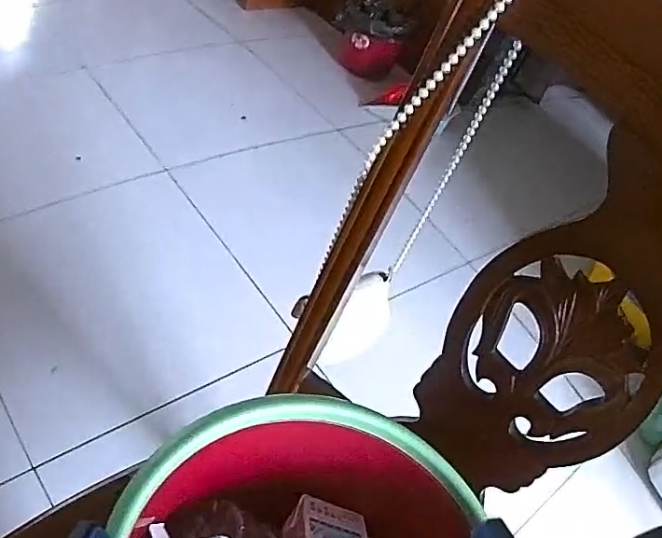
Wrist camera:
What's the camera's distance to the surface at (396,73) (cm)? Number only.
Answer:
210.9
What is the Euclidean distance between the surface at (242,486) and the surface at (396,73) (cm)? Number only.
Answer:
199.8
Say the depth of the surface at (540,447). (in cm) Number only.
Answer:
41.2
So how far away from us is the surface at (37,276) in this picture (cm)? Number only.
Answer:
109.3
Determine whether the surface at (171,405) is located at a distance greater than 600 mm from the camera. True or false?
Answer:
True
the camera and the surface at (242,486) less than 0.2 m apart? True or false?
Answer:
False
